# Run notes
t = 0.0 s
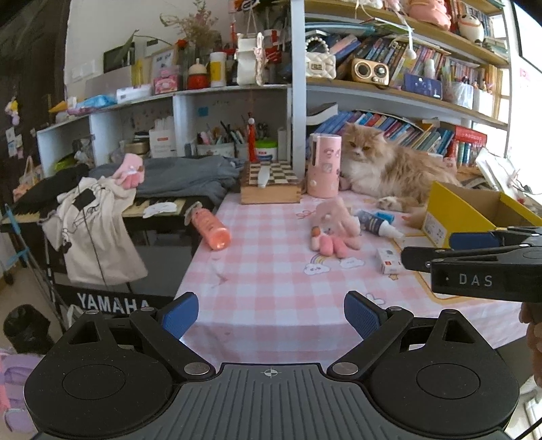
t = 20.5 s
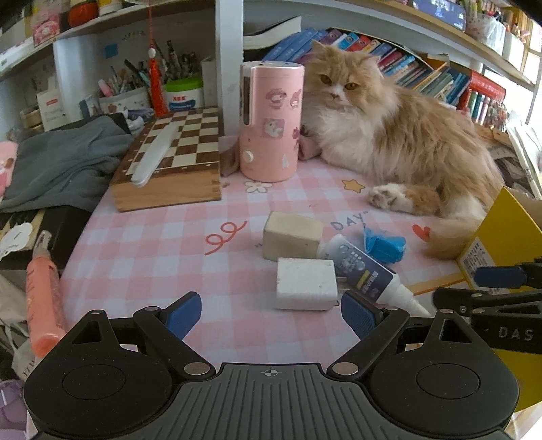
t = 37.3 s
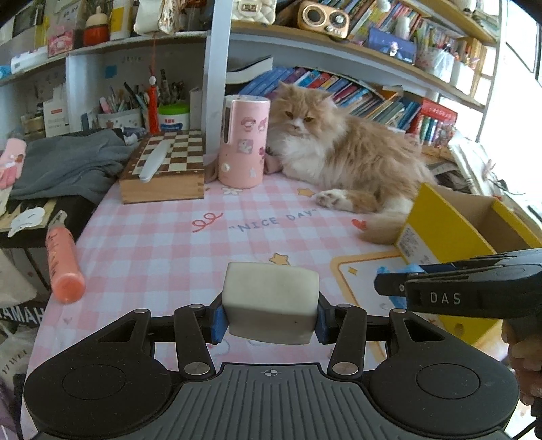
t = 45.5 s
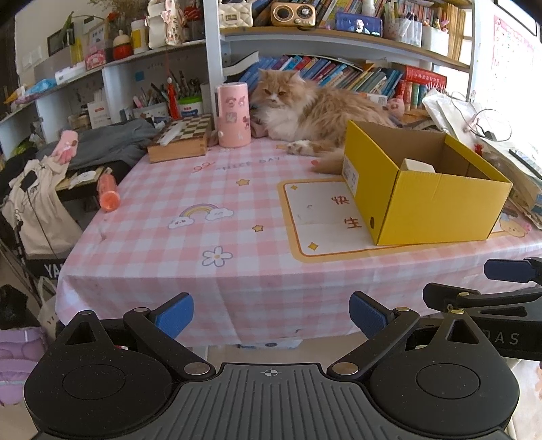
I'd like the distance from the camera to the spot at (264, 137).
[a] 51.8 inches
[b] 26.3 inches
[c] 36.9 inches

[b]

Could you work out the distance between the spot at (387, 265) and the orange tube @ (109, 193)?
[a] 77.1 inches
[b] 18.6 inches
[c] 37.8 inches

[b]

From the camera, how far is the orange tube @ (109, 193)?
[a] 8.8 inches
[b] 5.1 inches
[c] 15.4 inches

[c]

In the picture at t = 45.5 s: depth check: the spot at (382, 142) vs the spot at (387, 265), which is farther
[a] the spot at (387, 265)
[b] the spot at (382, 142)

[b]

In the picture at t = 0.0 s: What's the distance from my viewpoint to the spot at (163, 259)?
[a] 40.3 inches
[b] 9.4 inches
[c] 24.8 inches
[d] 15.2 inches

[a]

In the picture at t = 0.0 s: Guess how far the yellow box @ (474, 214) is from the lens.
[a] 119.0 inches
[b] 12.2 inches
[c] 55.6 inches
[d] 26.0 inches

[b]

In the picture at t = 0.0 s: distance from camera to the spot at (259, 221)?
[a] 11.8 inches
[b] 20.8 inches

[b]

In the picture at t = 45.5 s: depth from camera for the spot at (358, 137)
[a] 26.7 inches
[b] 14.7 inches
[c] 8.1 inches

[b]

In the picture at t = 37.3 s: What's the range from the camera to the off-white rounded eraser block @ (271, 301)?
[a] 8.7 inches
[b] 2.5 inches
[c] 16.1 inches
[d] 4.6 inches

[d]

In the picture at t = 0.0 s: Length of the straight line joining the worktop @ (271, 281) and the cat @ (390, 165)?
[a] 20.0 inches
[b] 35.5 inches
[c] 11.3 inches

[a]

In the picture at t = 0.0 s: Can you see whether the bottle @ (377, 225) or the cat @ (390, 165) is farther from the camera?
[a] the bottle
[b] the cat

[b]

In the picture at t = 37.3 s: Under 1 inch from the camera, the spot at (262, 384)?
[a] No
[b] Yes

[a]

